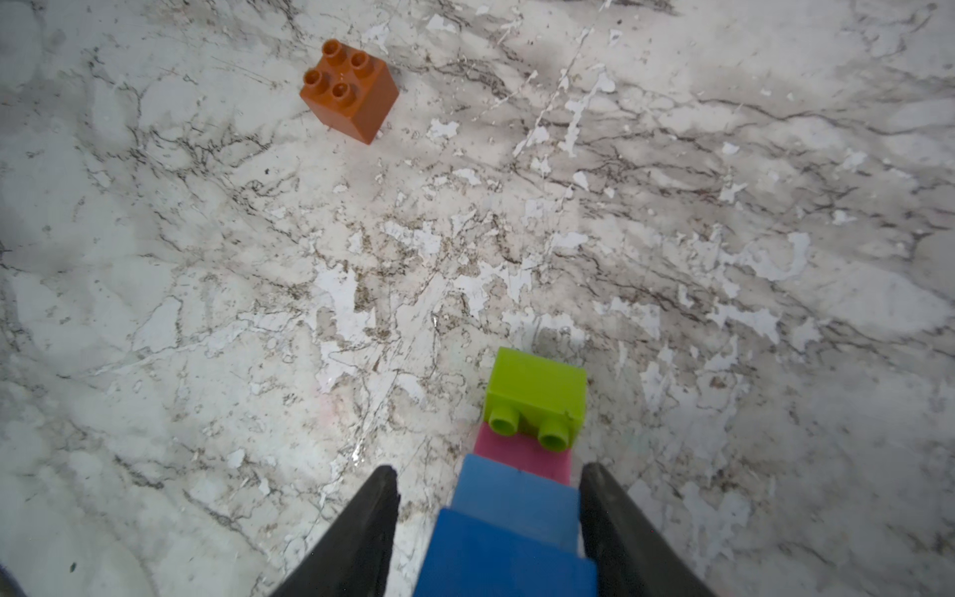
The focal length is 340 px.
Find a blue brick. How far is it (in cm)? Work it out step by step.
Location: (502, 496)
Endpoints: (458, 482), (578, 522)
Span in pixels = √((578 − 458)² + (522 − 482)²) = 126 px
Real span ≈ 3.1 cm
Distance from the camera = focal length × real span ÷ span in pixels = 340 × 3.1 ÷ 126 = 8.4 cm
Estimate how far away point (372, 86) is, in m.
0.16
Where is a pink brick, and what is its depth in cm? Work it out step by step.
Location: (519, 450)
Endpoints: (477, 437), (570, 467)
Span in pixels = √((570 − 477)² + (467 − 437)²) = 98 px
Real span ≈ 3.1 cm
Distance from the camera = focal length × real span ÷ span in pixels = 340 × 3.1 ÷ 98 = 10.8 cm
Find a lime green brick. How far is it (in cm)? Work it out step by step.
Location: (535, 401)
Endpoints: (487, 387), (584, 414)
Span in pixels = √((584 − 487)² + (414 − 387)²) = 101 px
Real span ≈ 3.1 cm
Distance from the camera = focal length × real span ÷ span in pixels = 340 × 3.1 ÷ 101 = 10.4 cm
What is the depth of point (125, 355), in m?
0.17
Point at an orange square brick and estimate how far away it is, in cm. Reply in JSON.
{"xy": [349, 92], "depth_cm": 15.1}
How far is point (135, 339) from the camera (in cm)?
16.8
